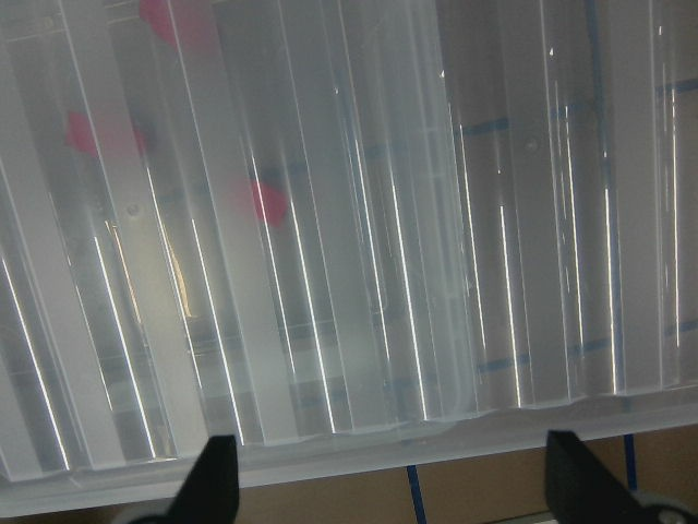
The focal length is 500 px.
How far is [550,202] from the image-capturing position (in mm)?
323

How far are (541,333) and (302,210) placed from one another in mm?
181

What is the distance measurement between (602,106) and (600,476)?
0.845 ft

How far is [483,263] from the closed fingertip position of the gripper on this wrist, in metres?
0.20

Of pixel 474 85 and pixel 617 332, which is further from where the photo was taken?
pixel 617 332

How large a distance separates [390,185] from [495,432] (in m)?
0.19

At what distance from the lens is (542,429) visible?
1.136ft

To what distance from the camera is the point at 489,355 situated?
34.7 cm

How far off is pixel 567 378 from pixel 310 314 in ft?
0.60

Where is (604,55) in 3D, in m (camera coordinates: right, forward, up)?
(0.151, 0.304, 0.123)

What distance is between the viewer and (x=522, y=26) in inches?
11.82

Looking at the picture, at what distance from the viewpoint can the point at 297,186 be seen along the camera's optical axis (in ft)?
1.07

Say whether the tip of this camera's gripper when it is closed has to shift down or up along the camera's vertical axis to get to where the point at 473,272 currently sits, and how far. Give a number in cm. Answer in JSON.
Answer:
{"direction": "up", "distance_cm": 5.1}

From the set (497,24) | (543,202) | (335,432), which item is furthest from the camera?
(335,432)

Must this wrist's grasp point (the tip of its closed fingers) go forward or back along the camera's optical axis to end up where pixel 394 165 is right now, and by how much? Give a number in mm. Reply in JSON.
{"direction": "forward", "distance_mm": 162}

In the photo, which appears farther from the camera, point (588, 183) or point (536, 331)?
point (536, 331)

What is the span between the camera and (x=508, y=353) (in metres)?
0.35

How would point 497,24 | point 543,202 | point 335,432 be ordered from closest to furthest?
point 497,24 → point 543,202 → point 335,432

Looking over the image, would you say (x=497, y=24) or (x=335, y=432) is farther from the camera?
(x=335, y=432)

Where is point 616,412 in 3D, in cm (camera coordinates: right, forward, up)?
(17.9, 34.5, -10.5)

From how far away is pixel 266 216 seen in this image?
33.0 cm

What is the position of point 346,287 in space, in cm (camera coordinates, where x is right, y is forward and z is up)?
(-0.6, 34.0, -2.0)

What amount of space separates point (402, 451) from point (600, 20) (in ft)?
1.00

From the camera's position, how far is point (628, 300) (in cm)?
33.8

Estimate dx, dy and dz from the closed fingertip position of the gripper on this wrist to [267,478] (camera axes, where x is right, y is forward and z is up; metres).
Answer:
(-0.074, 0.204, -0.099)

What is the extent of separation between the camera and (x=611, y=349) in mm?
344

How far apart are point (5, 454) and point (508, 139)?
425 mm
